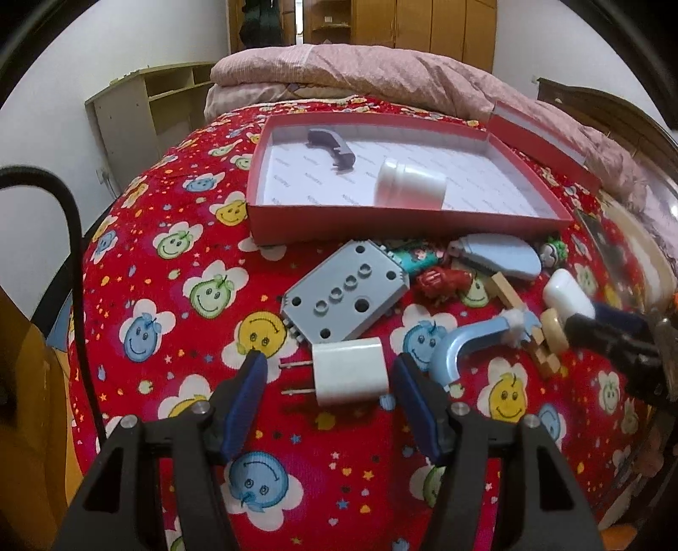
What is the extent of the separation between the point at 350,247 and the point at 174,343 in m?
0.112

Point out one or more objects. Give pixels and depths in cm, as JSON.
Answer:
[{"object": "red cardboard tray", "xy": [407, 223], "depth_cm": 14.9}, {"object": "white plastic plug charger", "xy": [350, 372], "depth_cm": 9.7}]

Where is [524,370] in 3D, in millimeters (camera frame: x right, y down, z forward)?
(114, 47, 114)

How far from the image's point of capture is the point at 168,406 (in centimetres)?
10.3

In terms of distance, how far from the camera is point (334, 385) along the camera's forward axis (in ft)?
0.310

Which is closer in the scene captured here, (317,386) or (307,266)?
(317,386)

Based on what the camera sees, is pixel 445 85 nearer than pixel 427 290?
No

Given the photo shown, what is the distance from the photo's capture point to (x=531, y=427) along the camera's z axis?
56mm

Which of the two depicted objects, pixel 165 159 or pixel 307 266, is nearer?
pixel 307 266

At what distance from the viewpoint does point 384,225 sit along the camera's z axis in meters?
0.151

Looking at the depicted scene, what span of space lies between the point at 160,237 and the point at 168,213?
30 millimetres

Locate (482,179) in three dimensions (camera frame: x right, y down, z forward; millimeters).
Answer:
(165, -118, 225)

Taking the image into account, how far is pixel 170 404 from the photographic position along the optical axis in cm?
10.3

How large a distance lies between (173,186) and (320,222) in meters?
0.166

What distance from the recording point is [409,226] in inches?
5.99

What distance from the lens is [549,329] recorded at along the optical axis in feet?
0.375

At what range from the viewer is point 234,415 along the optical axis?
7.5 cm

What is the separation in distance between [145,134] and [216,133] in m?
1.011
